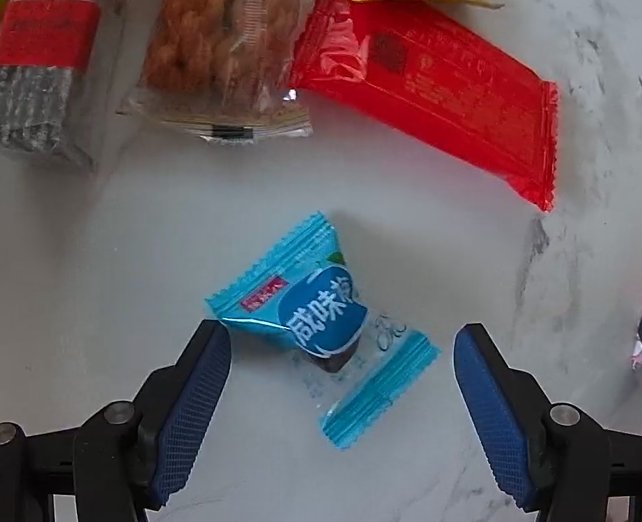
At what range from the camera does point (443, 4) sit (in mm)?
147

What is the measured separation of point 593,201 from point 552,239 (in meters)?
0.040

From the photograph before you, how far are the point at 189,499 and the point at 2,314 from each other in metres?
0.086

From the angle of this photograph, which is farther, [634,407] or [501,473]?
[634,407]

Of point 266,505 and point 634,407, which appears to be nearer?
point 266,505

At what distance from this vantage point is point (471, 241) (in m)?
0.155

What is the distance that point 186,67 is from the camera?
0.105 meters

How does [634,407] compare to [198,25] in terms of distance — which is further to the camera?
[634,407]

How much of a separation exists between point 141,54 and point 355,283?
4.05 inches

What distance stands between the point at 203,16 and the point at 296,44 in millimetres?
30

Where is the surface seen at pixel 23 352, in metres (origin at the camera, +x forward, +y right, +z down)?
(0.108, -0.093, 0.031)

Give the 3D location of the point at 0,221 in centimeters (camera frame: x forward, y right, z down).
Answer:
(10.4, -9.9, -0.9)

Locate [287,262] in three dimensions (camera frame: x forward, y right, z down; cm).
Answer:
(12.5, -1.0, 0.0)

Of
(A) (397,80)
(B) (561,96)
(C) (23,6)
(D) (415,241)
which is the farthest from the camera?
(B) (561,96)

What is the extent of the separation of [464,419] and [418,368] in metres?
0.056

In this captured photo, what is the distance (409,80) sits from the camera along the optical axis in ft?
0.409

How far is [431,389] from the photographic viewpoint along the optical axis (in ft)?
0.501

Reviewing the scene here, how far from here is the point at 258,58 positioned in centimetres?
11.1

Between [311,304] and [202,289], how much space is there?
0.114 ft

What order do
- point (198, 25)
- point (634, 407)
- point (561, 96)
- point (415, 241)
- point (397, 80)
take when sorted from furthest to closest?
point (634, 407), point (561, 96), point (415, 241), point (397, 80), point (198, 25)

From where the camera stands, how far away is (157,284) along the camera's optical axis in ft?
0.398

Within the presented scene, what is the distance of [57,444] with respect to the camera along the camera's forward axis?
0.232 ft

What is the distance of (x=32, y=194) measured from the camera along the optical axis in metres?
0.107
